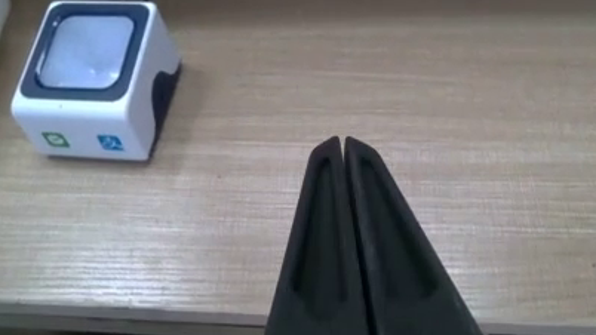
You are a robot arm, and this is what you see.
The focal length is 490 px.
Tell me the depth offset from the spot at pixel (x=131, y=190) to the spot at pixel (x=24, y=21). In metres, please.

It's 0.119 m farther away.

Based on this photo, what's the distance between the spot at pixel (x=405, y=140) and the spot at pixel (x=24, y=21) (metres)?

0.384 m

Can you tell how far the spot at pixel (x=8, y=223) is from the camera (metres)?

Somewhere near 0.342 m.

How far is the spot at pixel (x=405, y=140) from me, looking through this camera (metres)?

Estimated at 0.376 m.

